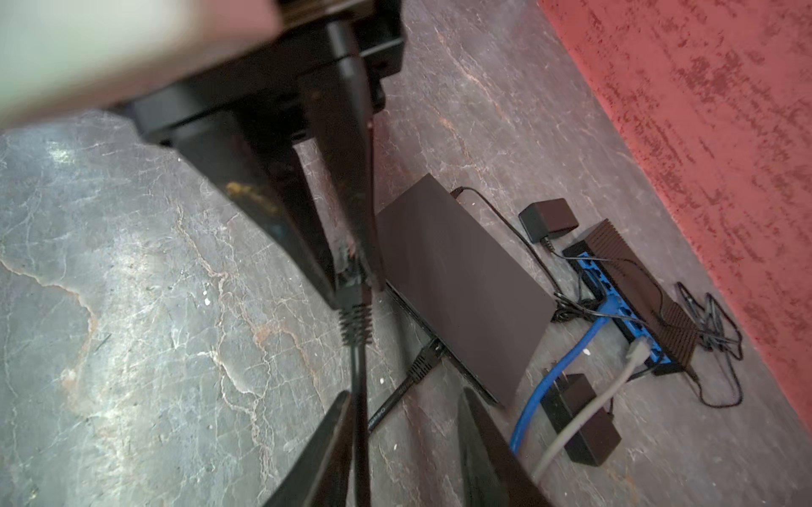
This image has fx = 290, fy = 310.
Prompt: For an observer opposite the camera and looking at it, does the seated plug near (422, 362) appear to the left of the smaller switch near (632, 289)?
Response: no

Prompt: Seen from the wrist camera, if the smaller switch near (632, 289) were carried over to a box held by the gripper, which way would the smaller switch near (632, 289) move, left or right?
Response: left

